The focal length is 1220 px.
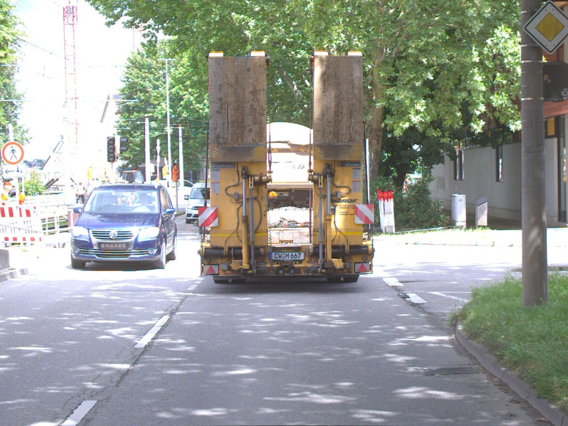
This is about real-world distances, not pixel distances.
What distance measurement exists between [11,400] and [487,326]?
5.03m

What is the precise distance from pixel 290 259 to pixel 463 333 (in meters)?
5.01

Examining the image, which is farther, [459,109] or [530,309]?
[459,109]

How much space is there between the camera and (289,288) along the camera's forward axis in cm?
1883

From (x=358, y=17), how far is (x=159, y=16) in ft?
29.7

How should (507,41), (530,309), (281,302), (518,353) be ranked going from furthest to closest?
1. (507,41)
2. (281,302)
3. (530,309)
4. (518,353)

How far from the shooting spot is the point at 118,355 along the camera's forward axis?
1134cm

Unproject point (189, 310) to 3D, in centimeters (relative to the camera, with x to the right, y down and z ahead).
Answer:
(-122, 124, 1568)

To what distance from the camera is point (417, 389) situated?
9494 mm

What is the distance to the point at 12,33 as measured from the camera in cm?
5986

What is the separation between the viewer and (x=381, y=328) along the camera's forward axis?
13.5 meters

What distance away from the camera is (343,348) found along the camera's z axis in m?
11.9

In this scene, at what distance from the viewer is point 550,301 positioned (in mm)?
12152

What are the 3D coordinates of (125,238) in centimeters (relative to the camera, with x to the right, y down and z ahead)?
(-300, 48, 2309)

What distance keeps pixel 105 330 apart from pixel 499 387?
5.18 m

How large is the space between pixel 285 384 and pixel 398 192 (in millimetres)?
30440

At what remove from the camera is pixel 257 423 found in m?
8.05

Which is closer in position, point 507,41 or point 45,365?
point 45,365

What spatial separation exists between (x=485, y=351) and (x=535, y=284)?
3.06m

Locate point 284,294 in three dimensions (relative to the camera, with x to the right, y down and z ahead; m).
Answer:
(0.01, 1.19, 17.91)

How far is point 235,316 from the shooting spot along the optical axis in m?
14.8

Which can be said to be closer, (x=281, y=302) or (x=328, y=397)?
(x=328, y=397)

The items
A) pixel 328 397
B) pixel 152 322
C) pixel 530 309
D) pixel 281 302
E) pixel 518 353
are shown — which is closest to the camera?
pixel 328 397
